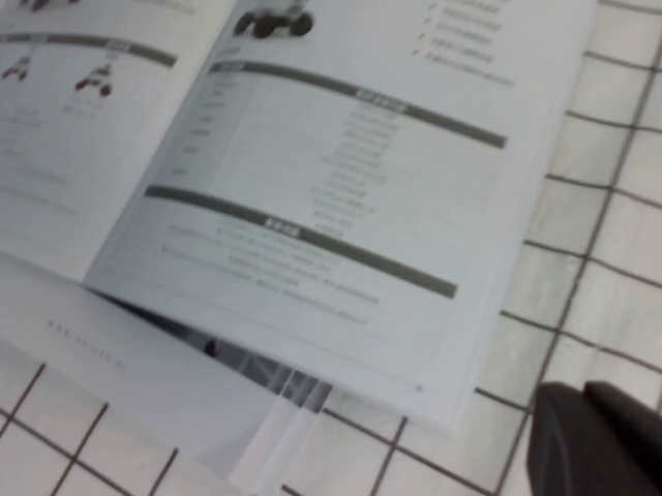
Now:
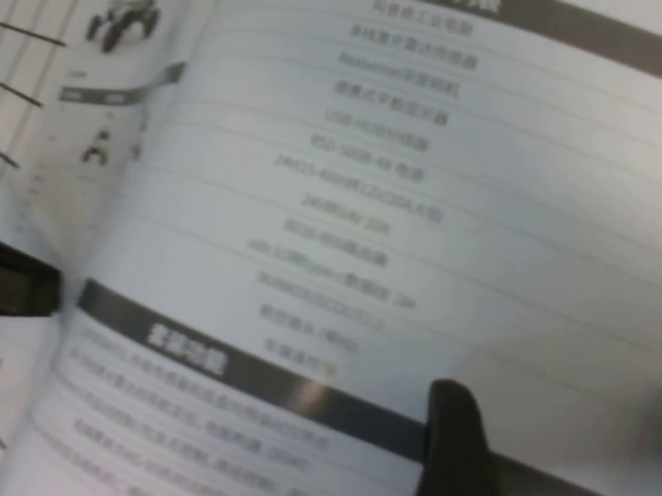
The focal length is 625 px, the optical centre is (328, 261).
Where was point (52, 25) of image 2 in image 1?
out of view
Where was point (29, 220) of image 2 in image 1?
out of view
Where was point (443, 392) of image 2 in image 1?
on the gripper
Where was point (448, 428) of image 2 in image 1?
on the gripper
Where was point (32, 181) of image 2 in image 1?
out of view
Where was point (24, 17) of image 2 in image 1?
out of view
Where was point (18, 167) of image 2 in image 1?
out of view
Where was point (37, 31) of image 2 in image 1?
out of view
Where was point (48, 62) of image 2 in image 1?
out of view
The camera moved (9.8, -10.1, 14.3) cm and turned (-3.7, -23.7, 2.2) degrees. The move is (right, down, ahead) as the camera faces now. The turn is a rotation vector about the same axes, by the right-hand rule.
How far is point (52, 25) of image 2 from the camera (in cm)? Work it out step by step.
In image 1: out of view, so can't triangulate
Estimated depth ≈ 40.2 cm
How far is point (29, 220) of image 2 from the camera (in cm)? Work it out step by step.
In image 1: out of view, so can't triangulate
Estimated depth ≈ 31.9 cm
